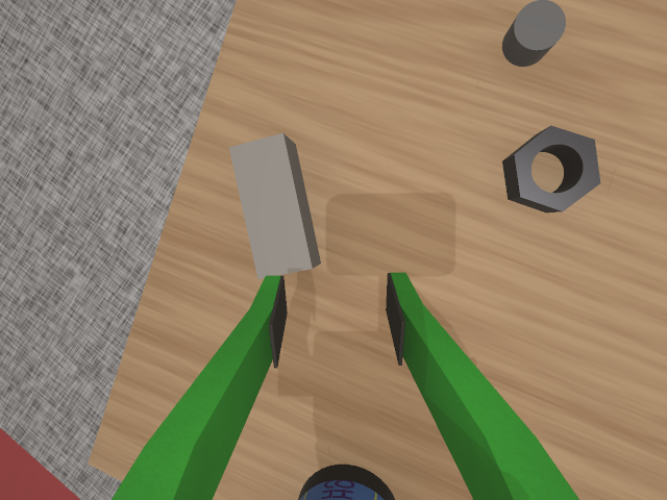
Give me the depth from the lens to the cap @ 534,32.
18.4 cm
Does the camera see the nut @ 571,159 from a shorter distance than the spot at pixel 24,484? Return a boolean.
true
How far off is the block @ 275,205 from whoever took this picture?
20.2 cm
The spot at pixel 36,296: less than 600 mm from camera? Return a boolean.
true
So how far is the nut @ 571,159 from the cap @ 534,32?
6.7 cm
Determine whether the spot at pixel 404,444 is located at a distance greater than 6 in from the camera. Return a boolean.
true
